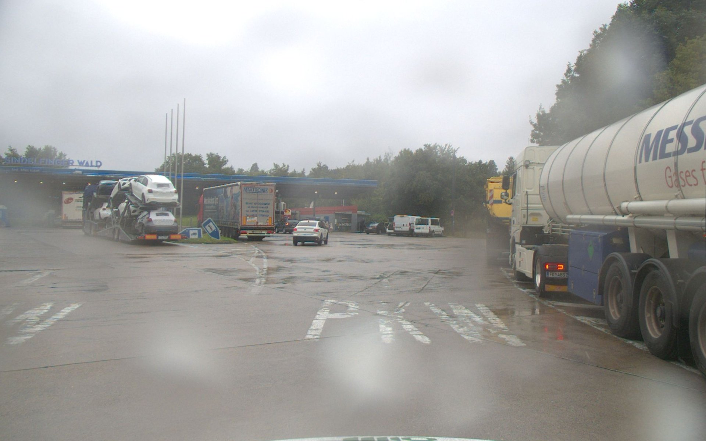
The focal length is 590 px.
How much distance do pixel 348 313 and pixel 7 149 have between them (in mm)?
13710

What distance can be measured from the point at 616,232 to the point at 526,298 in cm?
347

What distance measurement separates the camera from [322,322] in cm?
872

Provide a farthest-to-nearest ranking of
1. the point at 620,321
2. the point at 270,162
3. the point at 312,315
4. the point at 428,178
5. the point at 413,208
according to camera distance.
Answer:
the point at 413,208
the point at 428,178
the point at 270,162
the point at 312,315
the point at 620,321

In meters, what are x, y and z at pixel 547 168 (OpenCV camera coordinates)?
(4.26, -1.05, 13.42)

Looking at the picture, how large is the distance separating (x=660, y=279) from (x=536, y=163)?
878 centimetres

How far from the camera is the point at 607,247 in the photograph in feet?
30.1

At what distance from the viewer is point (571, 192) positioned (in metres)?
11.5

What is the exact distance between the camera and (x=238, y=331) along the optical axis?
780cm

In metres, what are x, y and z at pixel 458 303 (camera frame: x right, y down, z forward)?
(1.85, 1.53, 11.02)

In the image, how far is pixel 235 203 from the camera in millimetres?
41646

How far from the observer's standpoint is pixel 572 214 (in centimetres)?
1141

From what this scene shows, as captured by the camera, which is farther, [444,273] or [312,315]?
[444,273]

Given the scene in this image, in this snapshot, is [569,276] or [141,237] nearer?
[569,276]

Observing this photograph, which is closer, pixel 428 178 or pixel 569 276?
pixel 569 276

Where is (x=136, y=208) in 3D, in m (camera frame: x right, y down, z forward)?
(-12.64, -0.45, 33.81)

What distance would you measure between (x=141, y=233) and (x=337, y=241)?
11275 millimetres

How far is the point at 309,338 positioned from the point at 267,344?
0.66 metres

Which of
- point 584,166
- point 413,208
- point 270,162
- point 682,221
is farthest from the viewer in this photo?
point 413,208

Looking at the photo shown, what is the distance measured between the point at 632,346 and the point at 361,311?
13.3 feet

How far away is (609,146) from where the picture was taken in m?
9.60

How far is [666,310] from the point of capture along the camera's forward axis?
23.0ft

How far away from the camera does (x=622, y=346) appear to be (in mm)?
7527
